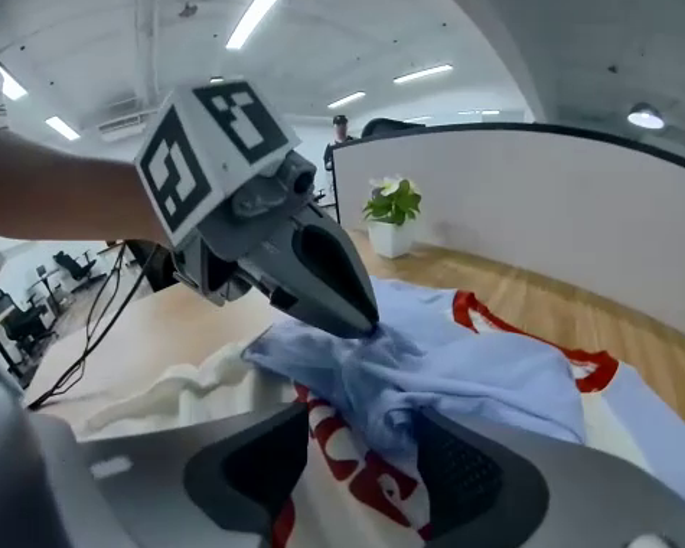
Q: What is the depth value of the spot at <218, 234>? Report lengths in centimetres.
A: 10.9 cm.
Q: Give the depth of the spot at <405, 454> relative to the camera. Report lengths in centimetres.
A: 9.4 cm.
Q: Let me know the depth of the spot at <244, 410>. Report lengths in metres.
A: 0.135 m.
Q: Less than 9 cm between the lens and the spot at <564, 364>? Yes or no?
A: No.
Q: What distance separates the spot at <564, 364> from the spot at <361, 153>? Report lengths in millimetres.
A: 581 mm.
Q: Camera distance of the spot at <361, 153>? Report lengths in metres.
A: 0.533 m.
